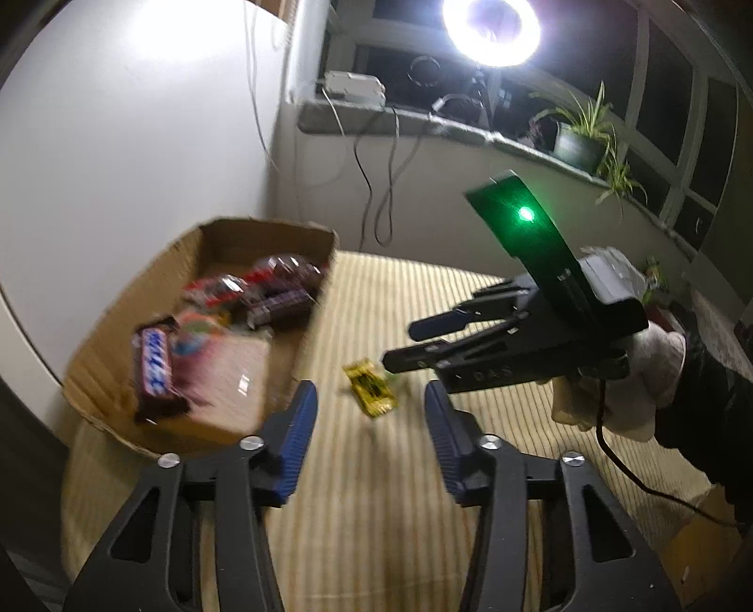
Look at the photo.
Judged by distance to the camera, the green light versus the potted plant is closer.
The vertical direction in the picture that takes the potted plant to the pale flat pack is down.
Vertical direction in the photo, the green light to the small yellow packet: down.
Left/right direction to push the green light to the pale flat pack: left.
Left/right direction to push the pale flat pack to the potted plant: right.
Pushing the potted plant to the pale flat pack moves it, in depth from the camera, closer
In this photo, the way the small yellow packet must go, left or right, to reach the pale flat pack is left.
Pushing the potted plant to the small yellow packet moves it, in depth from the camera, closer
